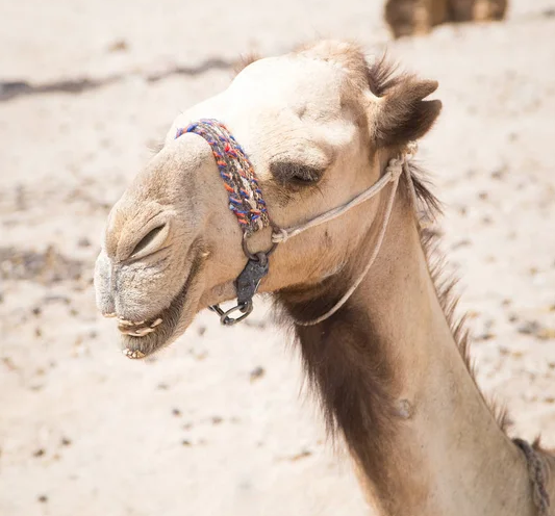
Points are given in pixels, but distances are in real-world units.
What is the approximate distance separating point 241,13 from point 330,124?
28895mm

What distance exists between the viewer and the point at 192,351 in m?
10.6

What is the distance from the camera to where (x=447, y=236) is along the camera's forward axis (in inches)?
502

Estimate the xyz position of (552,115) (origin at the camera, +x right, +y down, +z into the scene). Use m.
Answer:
(3.01, -1.56, 17.42)

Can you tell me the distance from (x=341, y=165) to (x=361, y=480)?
1046 mm

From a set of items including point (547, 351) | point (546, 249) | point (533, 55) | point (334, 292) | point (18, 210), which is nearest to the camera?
point (334, 292)

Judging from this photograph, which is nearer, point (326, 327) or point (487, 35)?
point (326, 327)

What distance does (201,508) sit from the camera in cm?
792

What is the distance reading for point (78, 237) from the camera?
1399 centimetres

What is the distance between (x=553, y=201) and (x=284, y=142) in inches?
373

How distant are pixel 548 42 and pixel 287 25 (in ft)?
25.2

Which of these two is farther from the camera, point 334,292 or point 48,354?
point 48,354

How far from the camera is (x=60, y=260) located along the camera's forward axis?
13.1 meters

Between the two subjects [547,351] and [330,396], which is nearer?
[330,396]

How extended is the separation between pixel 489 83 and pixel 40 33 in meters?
15.0

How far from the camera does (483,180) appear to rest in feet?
48.8

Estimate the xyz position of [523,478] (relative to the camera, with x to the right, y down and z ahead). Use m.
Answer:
(0.82, 0.73, 5.30)

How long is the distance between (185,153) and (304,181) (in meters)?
0.42

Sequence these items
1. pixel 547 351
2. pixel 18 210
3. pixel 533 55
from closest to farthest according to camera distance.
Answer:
pixel 547 351, pixel 18 210, pixel 533 55

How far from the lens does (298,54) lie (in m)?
4.89

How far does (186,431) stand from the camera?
9124 mm

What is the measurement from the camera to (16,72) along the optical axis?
27.6 metres

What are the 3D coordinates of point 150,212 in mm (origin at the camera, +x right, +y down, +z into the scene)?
(-310, -111, 3885)
